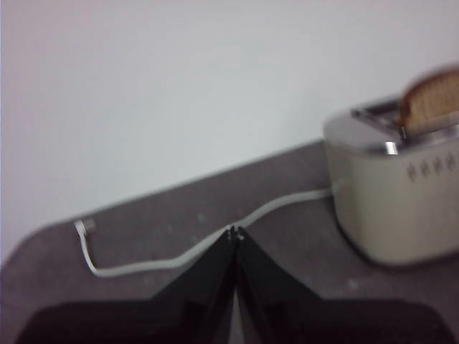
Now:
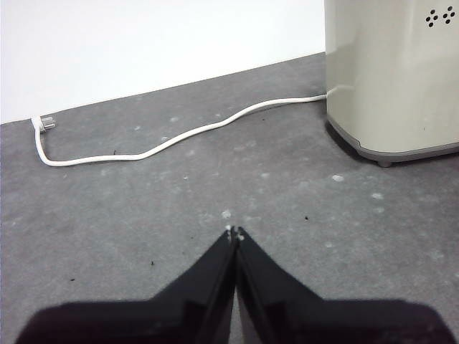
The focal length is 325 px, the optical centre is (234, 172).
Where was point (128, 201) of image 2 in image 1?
hidden
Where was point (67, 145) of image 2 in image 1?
[109, 250]
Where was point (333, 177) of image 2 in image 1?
[349, 283]
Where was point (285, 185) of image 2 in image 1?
hidden
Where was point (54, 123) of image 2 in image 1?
[94, 226]
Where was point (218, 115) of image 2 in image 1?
[239, 211]
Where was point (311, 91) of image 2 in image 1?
[320, 182]
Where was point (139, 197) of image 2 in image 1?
hidden
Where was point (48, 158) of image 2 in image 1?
[94, 265]
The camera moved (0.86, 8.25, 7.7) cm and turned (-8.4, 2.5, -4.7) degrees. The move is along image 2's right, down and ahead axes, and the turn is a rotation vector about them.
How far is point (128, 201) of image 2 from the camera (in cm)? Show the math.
In image 1: hidden, so can't triangulate
Depth ~ 38.2 cm
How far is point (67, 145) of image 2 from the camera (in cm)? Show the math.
In image 1: (109, 250)
Lens distortion: small
Without the rotation = (109, 250) rotated by (8.4, -2.5, 4.7) degrees = (91, 191)
Parallax in y = 191 - 145 = 46 px
Pixels from centre = 191 - 172 = 19 px
Depth = (focal length * move down - pixels from centre * move ahead) / parallax = (325 * 8.25 - 19 * 7.7) / 46 = (2681.25 - 146.3) / 46 = 2534.95 / 46 = 55.1 cm
